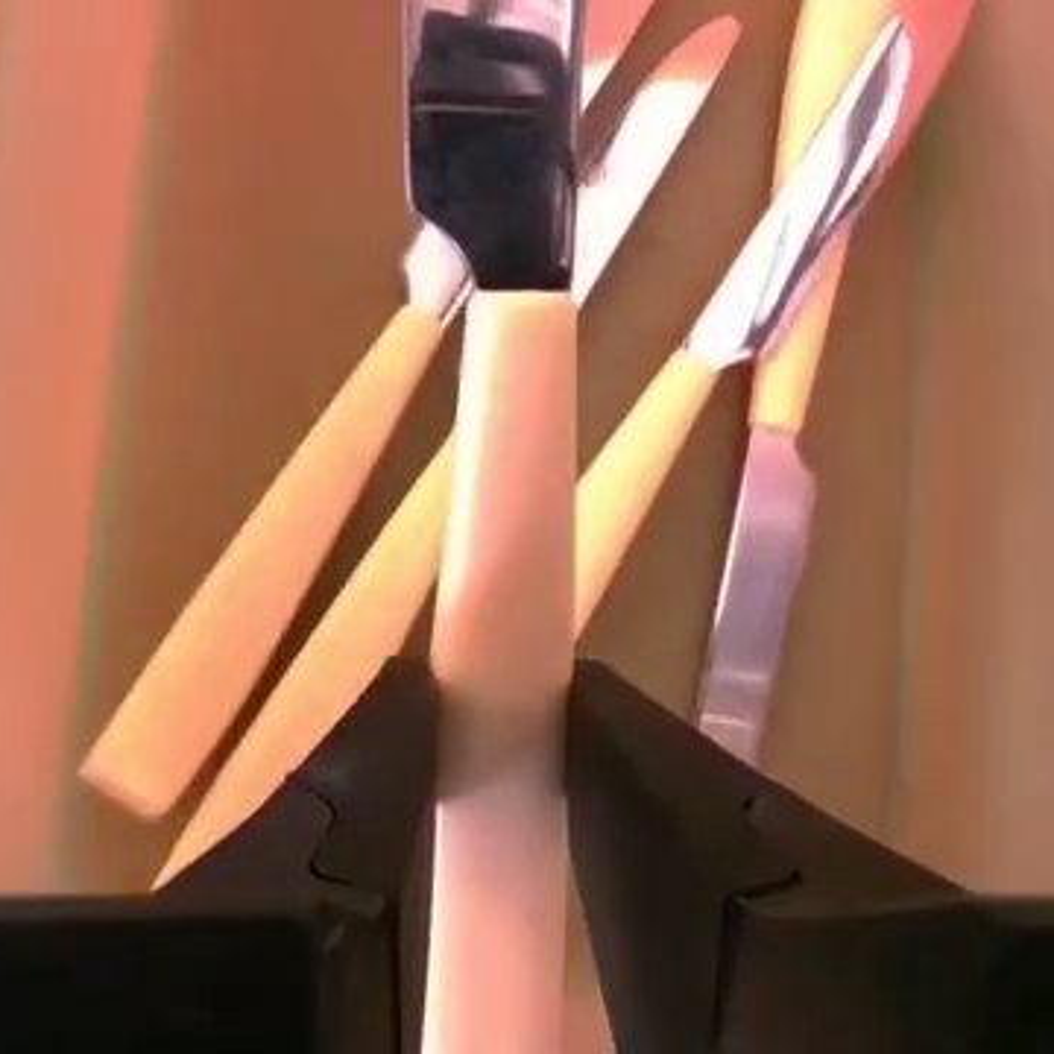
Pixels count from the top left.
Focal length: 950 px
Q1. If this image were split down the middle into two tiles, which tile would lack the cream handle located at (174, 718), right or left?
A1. right

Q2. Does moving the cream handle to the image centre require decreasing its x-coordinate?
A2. no

